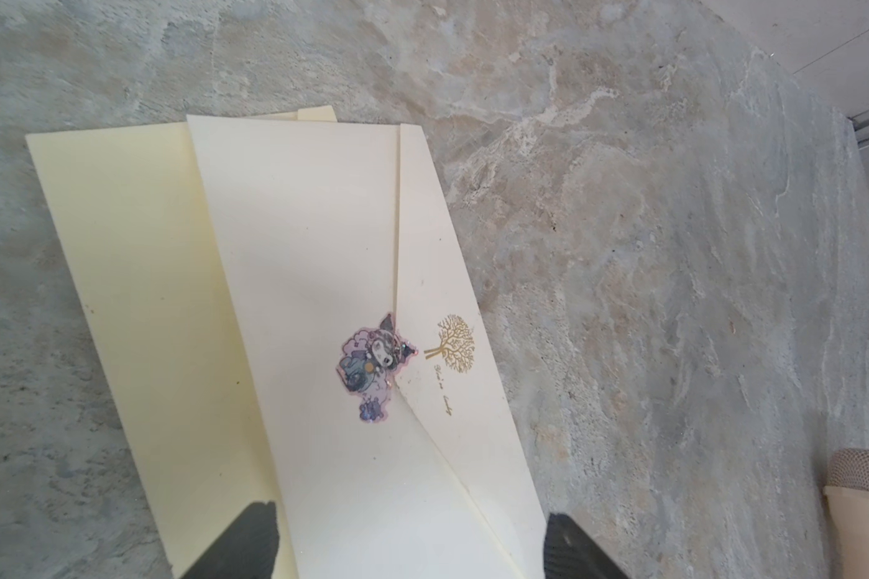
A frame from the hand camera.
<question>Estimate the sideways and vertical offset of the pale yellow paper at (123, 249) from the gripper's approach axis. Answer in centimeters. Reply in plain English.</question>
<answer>In gripper coordinates, pointing the fingers straight at the pale yellow paper at (123, 249) calls for a shift of 9.4 centimeters left and 3.5 centimeters up.</answer>
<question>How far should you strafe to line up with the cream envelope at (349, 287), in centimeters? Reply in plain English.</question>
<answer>Seen from the wrist camera, the cream envelope at (349, 287) is offset from the fingertips by 2.3 centimeters left.</answer>
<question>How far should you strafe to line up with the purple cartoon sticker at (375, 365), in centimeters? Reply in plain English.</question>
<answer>Seen from the wrist camera, the purple cartoon sticker at (375, 365) is offset from the fingertips by 1.2 centimeters left.</answer>
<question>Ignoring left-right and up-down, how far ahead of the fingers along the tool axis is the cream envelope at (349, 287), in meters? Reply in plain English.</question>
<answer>Along the gripper's pointing direction, the cream envelope at (349, 287) lies ahead of the fingertips by 0.095 meters.</answer>
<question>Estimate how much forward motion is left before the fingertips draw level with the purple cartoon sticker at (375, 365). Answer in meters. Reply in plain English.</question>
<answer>Counting only the direction the gripper points, the purple cartoon sticker at (375, 365) is ahead of the jaw tips by 0.079 meters.</answer>
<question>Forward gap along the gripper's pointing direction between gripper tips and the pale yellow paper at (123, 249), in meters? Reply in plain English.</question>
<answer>Along where the gripper points, the separation between its tips and the pale yellow paper at (123, 249) is 0.071 meters.</answer>
